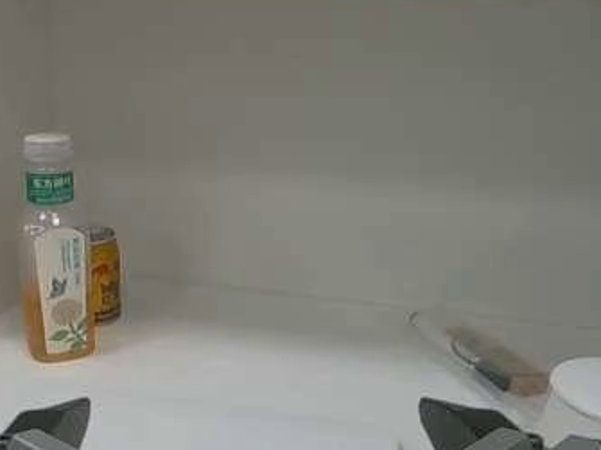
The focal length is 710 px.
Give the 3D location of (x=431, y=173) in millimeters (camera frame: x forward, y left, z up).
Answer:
(745, -133, 53)

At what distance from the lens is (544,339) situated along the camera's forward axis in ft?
2.397

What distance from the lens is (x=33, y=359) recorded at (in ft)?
2.025

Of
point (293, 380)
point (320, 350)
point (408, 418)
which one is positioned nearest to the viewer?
point (408, 418)

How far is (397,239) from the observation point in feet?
2.523

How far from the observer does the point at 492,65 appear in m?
0.708

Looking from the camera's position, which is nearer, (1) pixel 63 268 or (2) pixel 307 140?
(1) pixel 63 268

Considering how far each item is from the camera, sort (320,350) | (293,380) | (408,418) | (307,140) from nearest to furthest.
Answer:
(408,418), (293,380), (320,350), (307,140)

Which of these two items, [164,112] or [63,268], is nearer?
[63,268]

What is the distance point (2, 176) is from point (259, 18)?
12.12 inches

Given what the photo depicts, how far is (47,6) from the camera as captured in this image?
74.8 centimetres

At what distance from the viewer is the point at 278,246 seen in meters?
0.791

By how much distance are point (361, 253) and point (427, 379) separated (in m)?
0.182

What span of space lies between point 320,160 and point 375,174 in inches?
2.36

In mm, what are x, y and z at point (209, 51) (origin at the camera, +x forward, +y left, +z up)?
(742, 97, 183)

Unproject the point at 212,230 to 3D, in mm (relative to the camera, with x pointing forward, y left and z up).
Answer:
(797, 101, -6)

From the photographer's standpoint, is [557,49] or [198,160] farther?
[198,160]

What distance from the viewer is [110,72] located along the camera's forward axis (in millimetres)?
764

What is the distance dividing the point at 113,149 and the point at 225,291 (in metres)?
0.206

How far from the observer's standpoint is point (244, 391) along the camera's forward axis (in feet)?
1.951

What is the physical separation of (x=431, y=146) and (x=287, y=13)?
0.198m

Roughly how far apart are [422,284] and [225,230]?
22.4cm

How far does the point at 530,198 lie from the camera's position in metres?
0.738
